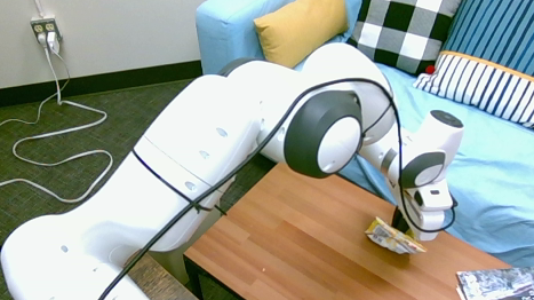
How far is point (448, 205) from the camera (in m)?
0.891
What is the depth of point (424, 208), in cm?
88.9
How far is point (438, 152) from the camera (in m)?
0.822
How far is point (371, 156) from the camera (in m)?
0.865
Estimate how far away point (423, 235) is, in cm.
92.0
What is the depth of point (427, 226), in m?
0.906
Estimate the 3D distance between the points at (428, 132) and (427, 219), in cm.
18.5
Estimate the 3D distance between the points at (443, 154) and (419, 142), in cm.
5.4
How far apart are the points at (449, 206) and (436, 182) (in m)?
0.055
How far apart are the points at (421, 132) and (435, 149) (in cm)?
4.1
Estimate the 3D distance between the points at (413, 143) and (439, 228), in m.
0.211
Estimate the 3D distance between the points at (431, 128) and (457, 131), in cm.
5.0
